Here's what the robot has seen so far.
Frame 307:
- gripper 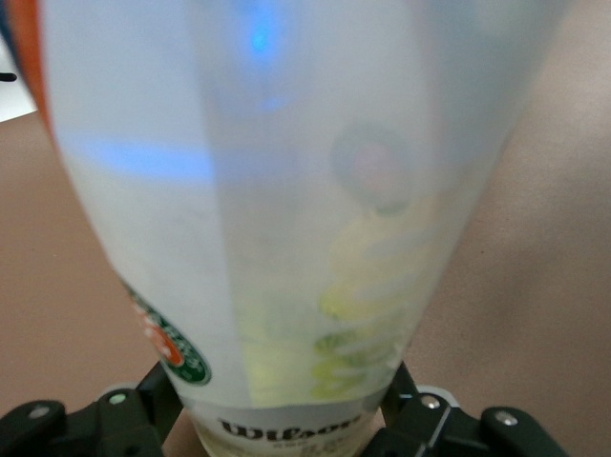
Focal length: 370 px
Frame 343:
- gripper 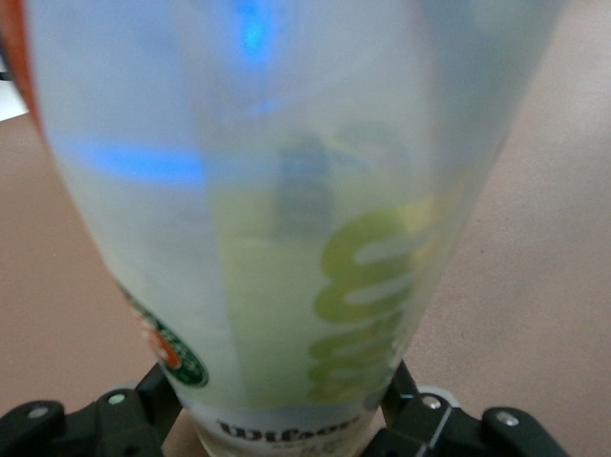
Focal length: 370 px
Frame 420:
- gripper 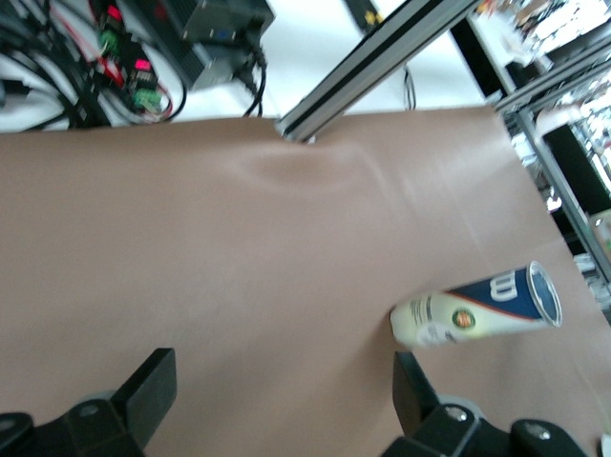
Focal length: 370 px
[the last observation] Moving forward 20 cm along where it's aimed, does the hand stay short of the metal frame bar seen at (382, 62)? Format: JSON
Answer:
{"estimate": true}
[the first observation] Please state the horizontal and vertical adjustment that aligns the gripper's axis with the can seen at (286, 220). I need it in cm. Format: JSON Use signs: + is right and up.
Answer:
{"right_cm": 0.7, "up_cm": 7.3}
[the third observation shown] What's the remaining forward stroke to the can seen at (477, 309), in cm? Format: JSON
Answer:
{"estimate_cm": 28.9}
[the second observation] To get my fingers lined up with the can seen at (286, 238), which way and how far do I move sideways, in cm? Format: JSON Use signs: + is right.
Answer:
{"right_cm": 0.7}
